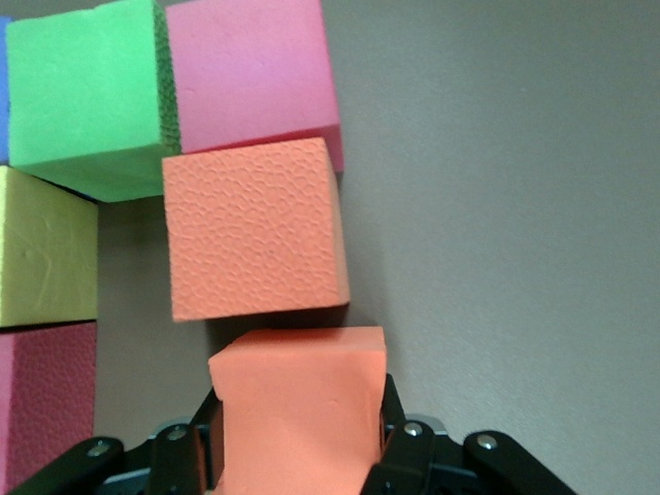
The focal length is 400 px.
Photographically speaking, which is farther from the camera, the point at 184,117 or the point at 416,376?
the point at 416,376

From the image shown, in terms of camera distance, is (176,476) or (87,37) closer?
(176,476)

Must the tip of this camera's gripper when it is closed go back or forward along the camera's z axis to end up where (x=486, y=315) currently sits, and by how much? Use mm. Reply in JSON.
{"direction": "forward", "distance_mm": 25}

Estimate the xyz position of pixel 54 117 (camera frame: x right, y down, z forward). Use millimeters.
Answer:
(-103, -49, 146)

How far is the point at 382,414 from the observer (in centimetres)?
13.2

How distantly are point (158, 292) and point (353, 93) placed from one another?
0.140m

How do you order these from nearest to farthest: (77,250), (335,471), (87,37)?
(335,471) → (87,37) → (77,250)

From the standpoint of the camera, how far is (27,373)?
15.2 cm

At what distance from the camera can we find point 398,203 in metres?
0.196

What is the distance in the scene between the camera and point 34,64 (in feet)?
0.487

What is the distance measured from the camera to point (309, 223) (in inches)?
5.33

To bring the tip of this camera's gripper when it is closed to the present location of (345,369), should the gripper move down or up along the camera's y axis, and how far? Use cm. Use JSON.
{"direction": "up", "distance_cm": 2.1}

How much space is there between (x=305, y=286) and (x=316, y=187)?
3.4cm

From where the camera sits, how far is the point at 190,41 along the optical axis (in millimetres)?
147

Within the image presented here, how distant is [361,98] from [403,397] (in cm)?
14.9

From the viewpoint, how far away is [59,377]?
6.68 inches

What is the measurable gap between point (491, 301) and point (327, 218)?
0.100 m

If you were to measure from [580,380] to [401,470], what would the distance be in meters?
0.135

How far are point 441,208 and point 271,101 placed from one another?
0.097 m

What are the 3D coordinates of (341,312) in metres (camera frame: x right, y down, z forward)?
(0.004, 0.031, 0.192)

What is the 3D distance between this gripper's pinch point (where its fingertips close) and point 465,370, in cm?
7.7

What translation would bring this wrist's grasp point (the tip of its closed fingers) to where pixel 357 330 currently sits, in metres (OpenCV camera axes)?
(0.022, -0.024, 0.013)

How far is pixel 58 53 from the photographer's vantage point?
0.487 ft

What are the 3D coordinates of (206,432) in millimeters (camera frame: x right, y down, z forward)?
(-39, 57, 122)

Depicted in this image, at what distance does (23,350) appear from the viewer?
151mm

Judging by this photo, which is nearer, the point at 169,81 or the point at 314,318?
the point at 169,81

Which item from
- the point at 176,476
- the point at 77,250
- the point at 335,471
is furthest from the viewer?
the point at 77,250
